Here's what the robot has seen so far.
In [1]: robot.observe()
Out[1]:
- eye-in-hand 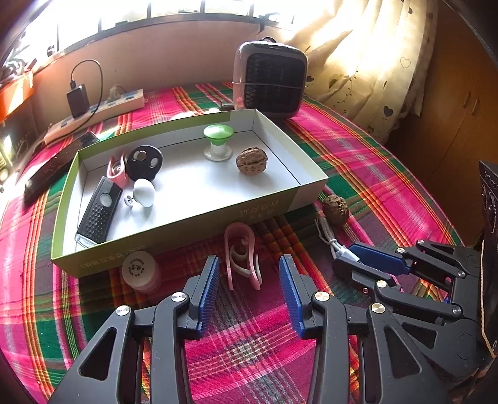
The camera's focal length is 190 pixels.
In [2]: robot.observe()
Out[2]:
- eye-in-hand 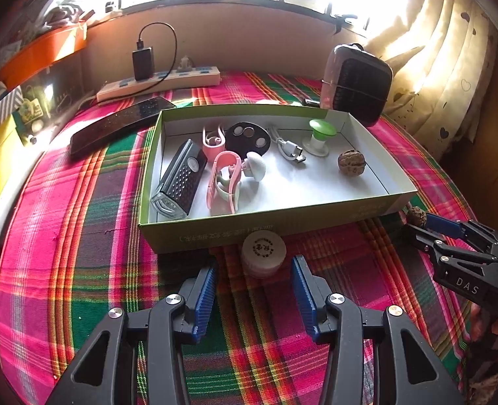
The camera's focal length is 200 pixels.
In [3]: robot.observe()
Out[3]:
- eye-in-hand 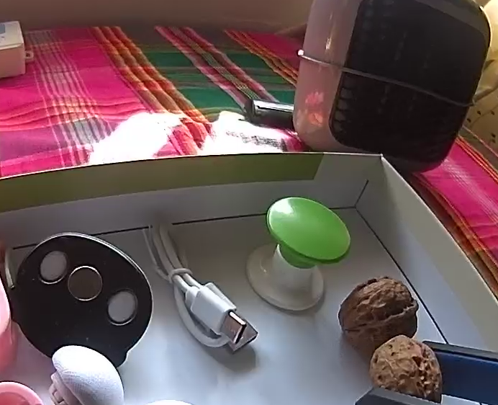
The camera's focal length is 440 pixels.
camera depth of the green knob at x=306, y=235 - 15.7 cm
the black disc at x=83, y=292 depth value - 12.3 cm
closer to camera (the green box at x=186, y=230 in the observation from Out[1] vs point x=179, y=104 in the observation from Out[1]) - The green box at x=186, y=230 in the observation from Out[1]
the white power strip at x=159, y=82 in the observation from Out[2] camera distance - 29.8 cm
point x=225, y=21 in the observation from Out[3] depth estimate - 48.4 cm
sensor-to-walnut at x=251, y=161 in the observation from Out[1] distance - 18.0 cm
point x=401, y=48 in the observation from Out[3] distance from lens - 23.1 cm
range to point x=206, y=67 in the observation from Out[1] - 40.7 cm
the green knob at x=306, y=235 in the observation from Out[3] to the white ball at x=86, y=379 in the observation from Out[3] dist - 9.0 cm
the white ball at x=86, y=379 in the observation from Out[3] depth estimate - 10.1 cm
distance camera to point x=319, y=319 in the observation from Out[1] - 6.7 cm
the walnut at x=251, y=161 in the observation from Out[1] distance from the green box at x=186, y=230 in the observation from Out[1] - 9.5 cm
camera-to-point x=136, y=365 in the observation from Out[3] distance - 13.2 cm
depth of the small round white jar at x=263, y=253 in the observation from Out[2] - 11.5 cm
